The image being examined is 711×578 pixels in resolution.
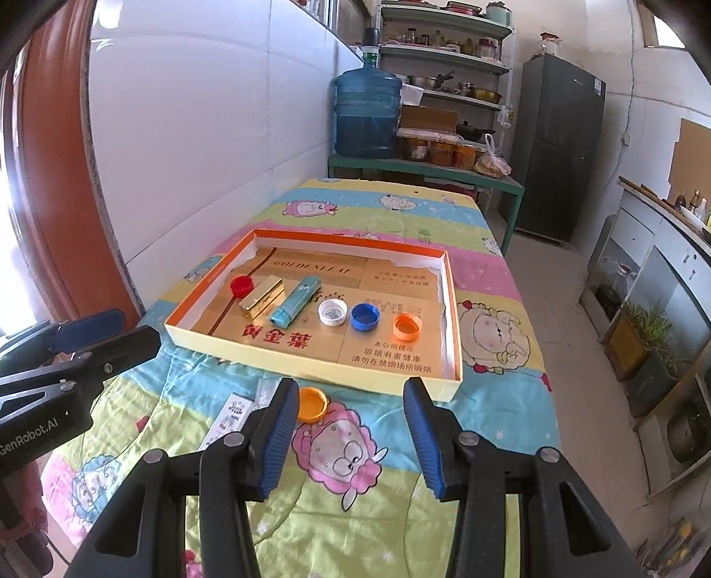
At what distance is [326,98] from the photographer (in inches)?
35.13

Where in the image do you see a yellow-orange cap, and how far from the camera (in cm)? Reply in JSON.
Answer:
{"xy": [311, 404], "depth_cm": 22.4}

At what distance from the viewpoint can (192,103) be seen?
1.013 feet

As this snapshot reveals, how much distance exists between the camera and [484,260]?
450mm

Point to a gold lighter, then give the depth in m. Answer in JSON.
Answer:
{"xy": [260, 298], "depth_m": 0.309}

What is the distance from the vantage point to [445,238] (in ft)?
1.655

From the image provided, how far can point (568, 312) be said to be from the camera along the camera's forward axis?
1179 millimetres

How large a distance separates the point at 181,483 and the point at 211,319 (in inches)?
10.99

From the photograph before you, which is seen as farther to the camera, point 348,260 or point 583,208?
point 583,208

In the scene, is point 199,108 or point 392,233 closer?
point 199,108

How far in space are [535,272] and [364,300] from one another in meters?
1.576

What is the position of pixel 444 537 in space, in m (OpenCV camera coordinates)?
(0.065, 0.175, 0.135)

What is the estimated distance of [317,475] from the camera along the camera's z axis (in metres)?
0.178

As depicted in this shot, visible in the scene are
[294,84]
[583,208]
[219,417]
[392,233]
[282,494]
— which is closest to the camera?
[282,494]

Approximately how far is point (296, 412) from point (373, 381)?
0.127 meters

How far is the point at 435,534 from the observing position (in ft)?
0.451

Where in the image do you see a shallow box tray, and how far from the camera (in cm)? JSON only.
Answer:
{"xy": [452, 312], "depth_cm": 29.4}

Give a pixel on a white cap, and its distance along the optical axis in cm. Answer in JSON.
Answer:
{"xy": [332, 312], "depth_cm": 31.3}

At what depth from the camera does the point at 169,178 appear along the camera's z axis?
316mm

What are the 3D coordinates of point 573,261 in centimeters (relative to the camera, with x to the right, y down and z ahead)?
(163.9, -24.3, 165.9)

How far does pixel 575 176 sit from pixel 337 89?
1811 mm

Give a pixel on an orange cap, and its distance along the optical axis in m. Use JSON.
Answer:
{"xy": [408, 327], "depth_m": 0.301}

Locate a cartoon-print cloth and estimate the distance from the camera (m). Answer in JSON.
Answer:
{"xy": [356, 519], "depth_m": 0.149}
